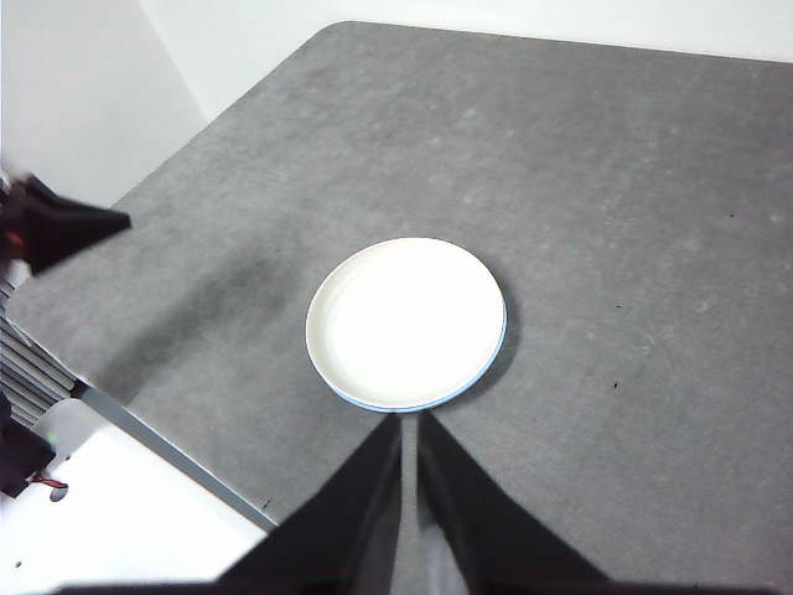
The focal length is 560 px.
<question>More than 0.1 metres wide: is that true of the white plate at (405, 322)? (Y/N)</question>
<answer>Y</answer>
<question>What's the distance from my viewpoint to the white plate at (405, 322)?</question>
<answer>Roughly 0.580 metres.</answer>
